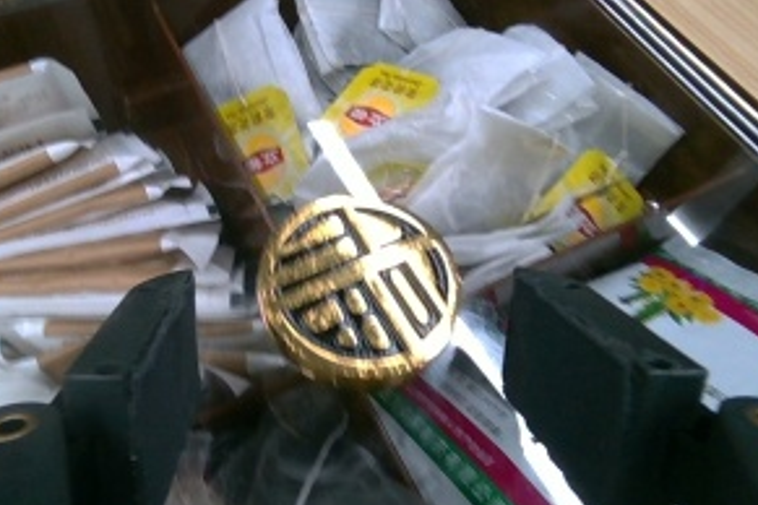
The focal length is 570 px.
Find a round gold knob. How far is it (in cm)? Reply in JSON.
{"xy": [358, 292], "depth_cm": 9.0}
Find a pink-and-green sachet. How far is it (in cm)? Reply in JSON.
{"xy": [754, 308], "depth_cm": 14.2}
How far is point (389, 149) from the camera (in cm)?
14.2
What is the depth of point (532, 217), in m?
0.149
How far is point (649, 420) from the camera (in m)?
0.066
